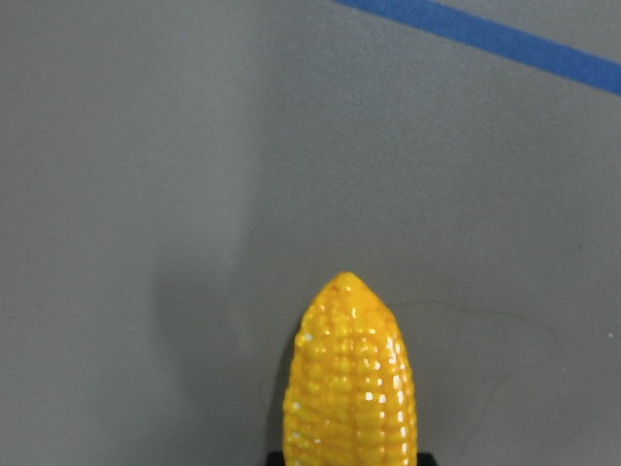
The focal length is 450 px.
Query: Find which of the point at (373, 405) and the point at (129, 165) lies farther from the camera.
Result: The point at (129, 165).
